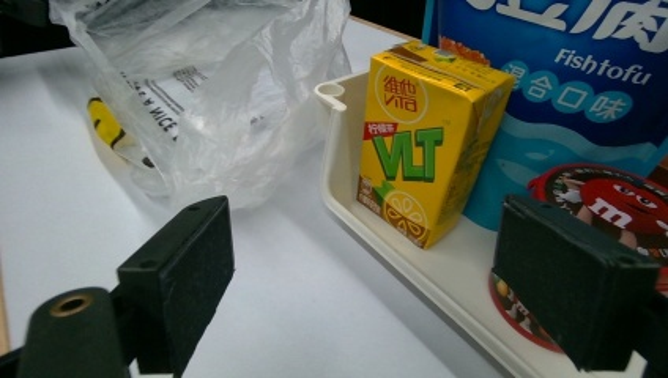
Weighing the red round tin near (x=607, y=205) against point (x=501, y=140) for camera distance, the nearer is the red round tin near (x=607, y=205).
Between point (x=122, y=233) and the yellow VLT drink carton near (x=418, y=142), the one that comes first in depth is the yellow VLT drink carton near (x=418, y=142).
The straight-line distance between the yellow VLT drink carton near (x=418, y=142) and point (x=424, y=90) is 3.0 centimeters.
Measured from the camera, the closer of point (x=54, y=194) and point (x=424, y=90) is point (x=424, y=90).
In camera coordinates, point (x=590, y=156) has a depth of 17.6 centimeters.
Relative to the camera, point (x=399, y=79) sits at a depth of 17.8 centimeters.
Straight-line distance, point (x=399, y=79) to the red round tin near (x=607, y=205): 11.0 centimeters.
